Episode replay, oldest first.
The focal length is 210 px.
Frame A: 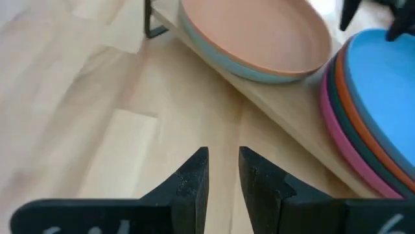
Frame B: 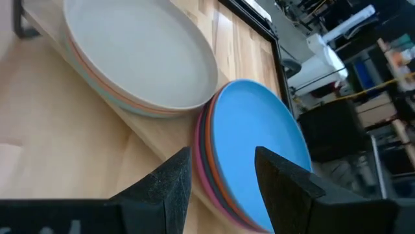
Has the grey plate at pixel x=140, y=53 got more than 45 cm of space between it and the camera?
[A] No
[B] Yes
A

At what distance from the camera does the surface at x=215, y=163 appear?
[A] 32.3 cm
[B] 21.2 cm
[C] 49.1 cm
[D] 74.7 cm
B

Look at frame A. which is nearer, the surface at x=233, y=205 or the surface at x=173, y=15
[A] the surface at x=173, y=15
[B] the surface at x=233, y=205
B

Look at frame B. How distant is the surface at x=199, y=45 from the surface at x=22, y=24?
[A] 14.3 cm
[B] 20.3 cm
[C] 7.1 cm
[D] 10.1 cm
B

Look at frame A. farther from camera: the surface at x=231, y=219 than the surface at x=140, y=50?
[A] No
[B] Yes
A

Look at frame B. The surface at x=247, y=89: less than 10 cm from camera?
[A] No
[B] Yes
A

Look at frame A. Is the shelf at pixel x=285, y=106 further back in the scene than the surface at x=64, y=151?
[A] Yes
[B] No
A

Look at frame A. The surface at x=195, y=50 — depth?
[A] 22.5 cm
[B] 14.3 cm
A

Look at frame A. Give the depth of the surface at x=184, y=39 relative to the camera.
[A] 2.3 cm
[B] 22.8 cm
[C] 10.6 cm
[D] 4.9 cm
B

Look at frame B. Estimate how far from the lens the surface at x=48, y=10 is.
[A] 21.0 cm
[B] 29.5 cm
A

